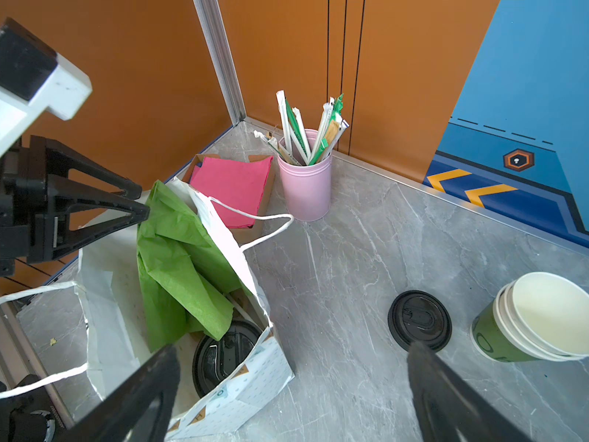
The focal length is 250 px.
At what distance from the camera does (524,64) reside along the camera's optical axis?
1.214 feet

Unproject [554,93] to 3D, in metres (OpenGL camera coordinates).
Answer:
(0.394, 0.181, -0.373)

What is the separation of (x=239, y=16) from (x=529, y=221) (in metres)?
0.79

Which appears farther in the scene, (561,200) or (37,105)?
(561,200)

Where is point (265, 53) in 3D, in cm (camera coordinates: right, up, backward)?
(-7.6, 40.8, -63.3)

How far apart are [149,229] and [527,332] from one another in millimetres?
440

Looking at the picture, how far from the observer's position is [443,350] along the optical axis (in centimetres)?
40.3

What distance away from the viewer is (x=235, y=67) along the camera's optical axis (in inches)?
28.72

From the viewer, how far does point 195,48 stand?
2.131 feet

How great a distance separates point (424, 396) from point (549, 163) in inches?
21.94

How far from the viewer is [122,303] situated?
0.888 ft

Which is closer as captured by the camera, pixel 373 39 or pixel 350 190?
pixel 373 39

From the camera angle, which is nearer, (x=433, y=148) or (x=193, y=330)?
(x=193, y=330)

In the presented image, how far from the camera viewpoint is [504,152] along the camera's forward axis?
466mm

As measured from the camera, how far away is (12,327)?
0.49 meters

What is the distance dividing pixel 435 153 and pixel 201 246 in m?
0.52

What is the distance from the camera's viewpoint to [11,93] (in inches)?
5.76
